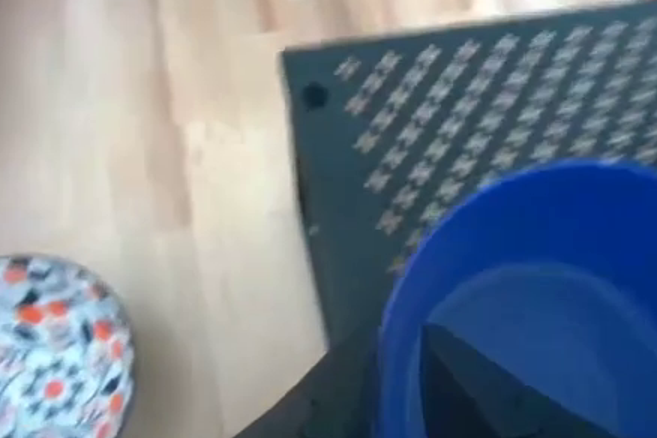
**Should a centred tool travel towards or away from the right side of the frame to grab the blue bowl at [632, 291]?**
towards

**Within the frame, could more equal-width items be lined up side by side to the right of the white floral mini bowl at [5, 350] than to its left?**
yes

